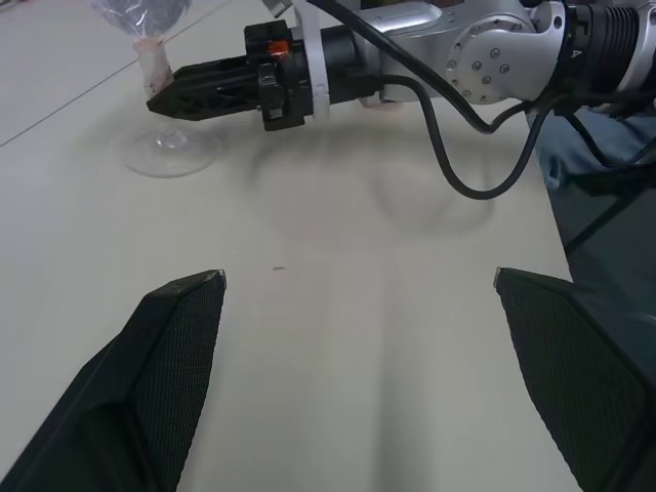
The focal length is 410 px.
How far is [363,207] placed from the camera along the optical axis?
266 mm

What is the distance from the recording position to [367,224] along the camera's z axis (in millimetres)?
255

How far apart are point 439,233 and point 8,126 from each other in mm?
333

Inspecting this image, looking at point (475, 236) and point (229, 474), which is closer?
point (229, 474)

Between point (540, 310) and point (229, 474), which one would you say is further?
point (229, 474)

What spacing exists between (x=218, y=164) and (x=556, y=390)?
259 millimetres

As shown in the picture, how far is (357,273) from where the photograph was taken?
22.7 centimetres

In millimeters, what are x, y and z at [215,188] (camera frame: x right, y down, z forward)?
(-77, -39, 269)

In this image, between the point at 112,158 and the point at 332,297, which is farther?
the point at 112,158

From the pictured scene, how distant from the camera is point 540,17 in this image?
0.780 ft

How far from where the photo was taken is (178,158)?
0.291m

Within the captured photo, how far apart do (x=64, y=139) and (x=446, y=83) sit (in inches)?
10.85

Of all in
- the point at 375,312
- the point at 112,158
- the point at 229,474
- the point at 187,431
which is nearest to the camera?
the point at 187,431

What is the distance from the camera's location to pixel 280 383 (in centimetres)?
17.7

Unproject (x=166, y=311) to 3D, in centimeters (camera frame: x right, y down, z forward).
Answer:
(-3.0, 1.2, 7.3)

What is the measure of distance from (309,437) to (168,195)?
0.176 meters

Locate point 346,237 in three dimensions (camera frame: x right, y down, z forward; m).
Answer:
(0.009, -0.006, 0.246)

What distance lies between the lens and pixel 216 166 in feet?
0.941

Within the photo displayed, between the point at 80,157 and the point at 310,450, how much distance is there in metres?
0.257

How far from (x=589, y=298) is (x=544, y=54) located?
0.720ft

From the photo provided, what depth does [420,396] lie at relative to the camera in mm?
179

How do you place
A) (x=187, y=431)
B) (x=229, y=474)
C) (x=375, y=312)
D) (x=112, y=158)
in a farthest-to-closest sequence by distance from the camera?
(x=112, y=158) → (x=375, y=312) → (x=229, y=474) → (x=187, y=431)

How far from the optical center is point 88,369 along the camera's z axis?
0.206 ft
